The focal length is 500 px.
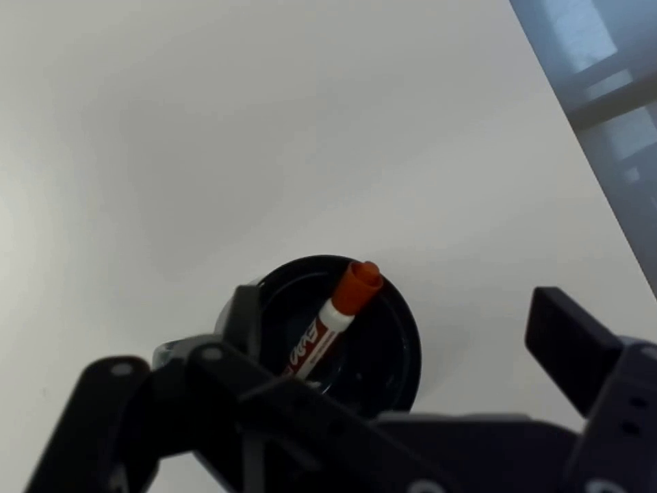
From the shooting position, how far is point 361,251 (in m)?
0.361

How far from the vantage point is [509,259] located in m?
0.403

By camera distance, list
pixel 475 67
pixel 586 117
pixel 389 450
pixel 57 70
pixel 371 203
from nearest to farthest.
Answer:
pixel 389 450 → pixel 57 70 → pixel 371 203 → pixel 475 67 → pixel 586 117

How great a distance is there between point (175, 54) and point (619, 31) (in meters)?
1.486

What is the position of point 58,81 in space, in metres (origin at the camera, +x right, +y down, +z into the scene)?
(-0.168, -0.103, 0.303)

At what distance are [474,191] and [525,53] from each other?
13.2 centimetres

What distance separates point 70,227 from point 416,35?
28.9 cm

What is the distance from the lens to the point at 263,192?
1.117ft

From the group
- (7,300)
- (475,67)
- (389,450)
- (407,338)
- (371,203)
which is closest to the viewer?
(389,450)

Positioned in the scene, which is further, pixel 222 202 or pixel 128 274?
pixel 222 202

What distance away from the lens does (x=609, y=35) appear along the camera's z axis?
56.02 inches

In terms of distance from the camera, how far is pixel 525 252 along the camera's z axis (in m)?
0.410

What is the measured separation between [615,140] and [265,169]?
54.41 inches

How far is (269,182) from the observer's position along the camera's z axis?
343 millimetres

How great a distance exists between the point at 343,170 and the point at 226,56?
113mm

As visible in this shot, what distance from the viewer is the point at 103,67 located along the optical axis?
1.026 feet

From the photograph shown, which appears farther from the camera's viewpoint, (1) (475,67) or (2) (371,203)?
(1) (475,67)

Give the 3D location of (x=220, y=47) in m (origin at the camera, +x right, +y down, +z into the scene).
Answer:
(-0.074, -0.136, 0.341)

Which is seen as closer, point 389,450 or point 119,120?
point 389,450

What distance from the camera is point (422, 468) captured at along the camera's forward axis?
0.244 feet

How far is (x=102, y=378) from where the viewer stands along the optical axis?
0.101 metres

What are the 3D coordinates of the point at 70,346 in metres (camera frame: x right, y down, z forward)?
(-0.153, 0.059, 0.289)

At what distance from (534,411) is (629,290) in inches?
5.40
